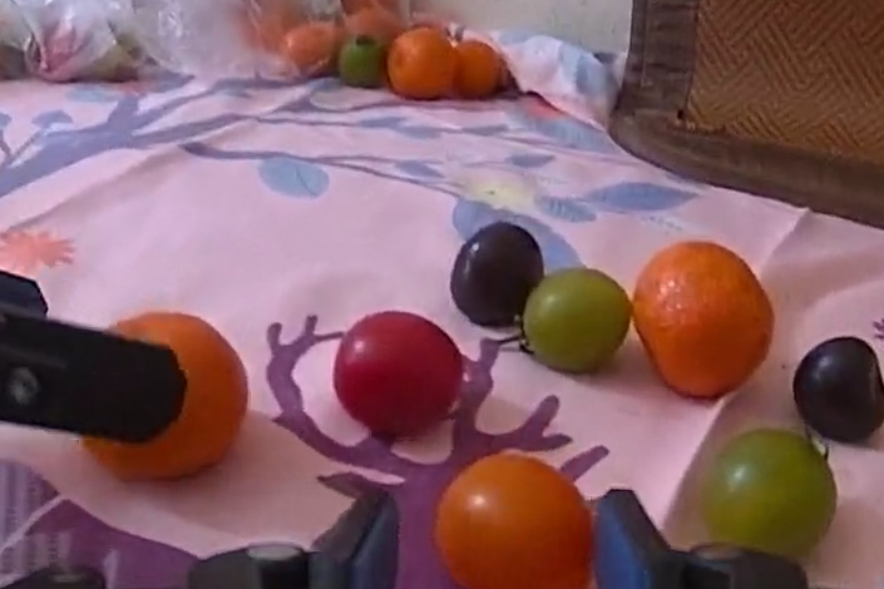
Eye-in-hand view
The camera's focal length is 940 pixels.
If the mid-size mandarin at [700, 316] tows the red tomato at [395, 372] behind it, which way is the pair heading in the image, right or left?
right

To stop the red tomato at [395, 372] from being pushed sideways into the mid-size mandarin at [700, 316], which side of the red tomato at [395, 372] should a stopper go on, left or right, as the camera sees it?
right

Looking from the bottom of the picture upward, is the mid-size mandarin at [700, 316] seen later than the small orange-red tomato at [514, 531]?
yes

